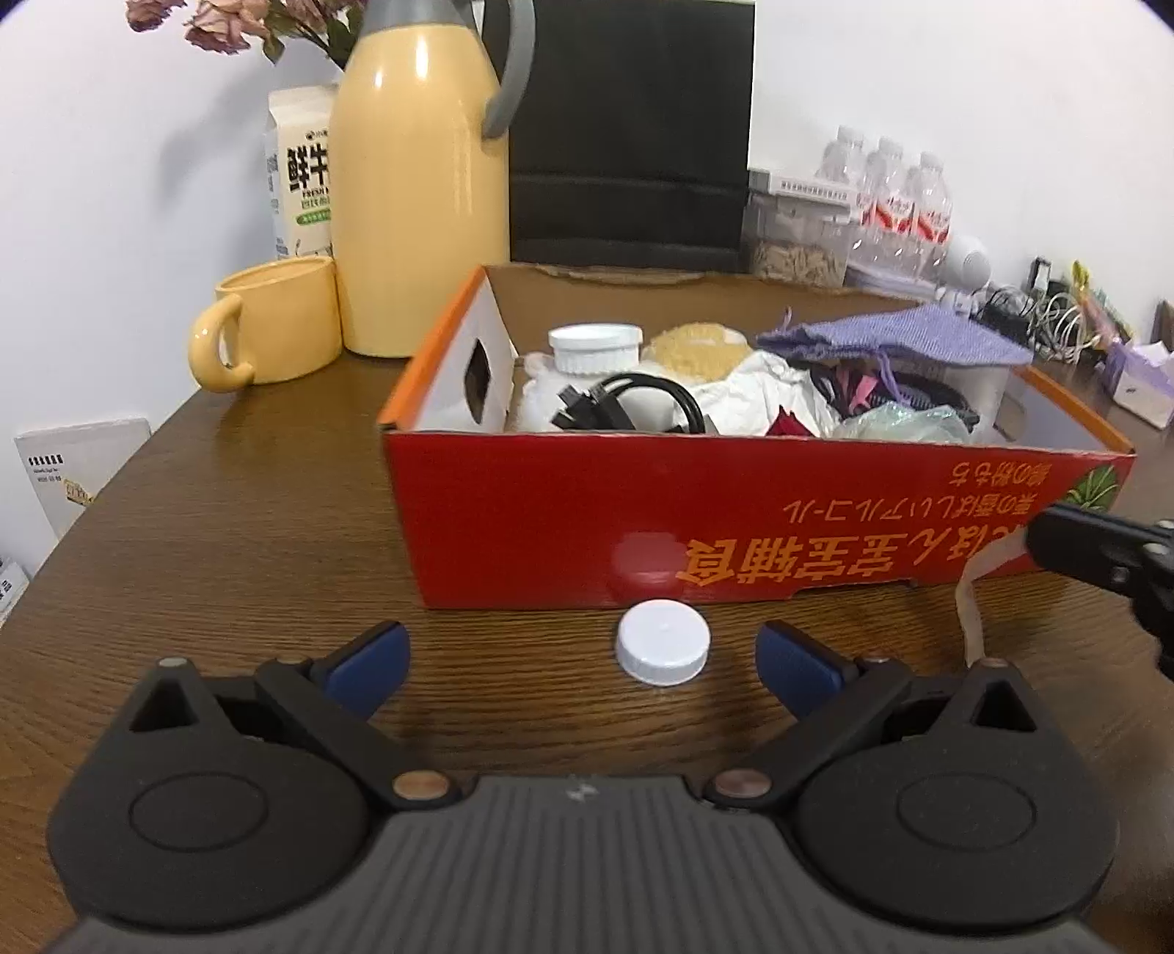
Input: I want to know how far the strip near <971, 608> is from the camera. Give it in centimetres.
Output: It's 16.2 centimetres away.
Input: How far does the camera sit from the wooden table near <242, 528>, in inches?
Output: Depth: 8.6 inches.
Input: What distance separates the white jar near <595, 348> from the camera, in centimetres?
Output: 22.6 centimetres, roughly.
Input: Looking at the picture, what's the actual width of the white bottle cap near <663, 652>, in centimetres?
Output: 2.9 centimetres or so.
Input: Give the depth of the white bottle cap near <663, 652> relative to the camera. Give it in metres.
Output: Close to 0.160 metres.
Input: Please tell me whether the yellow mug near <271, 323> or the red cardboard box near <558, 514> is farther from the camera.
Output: I think the yellow mug.
